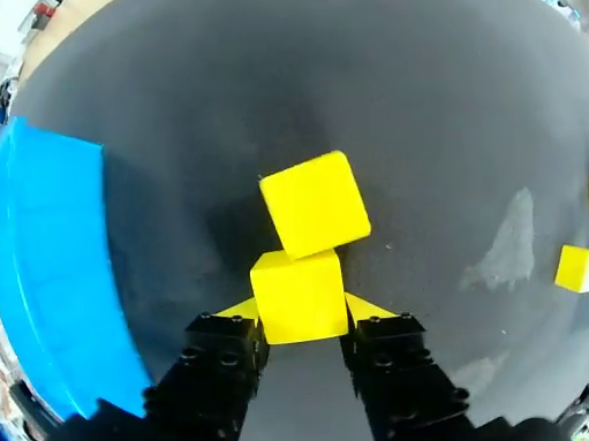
In reality, the yellow cube at pixel (312, 198) is 2.8 centimeters wide.
The camera depth at the yellow cube at pixel (312, 198) is 7.7 centimeters.
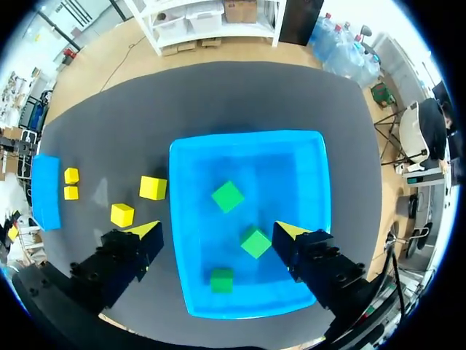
In reality, the green cube at pixel (227, 196) is 2.9 centimeters wide.
The camera depth at the yellow cube at pixel (153, 189) is 19.6 centimeters.
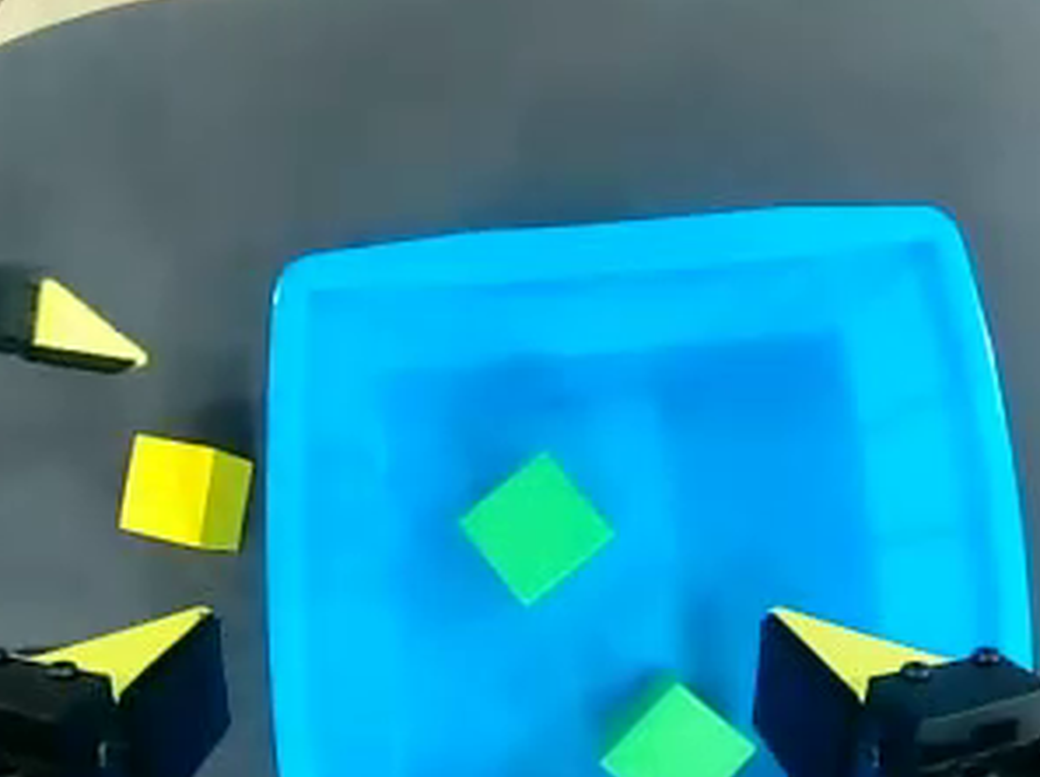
The camera depth at the yellow cube at pixel (187, 495) is 20.2 centimeters.
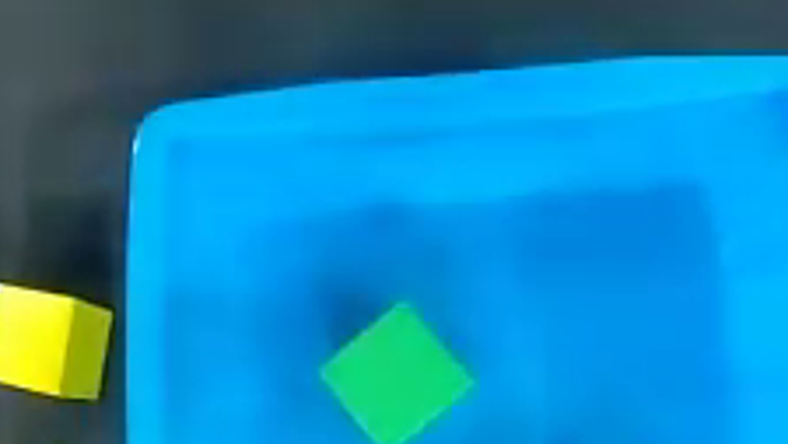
The camera depth at the green cube at pixel (397, 375) is 18.2 centimeters.
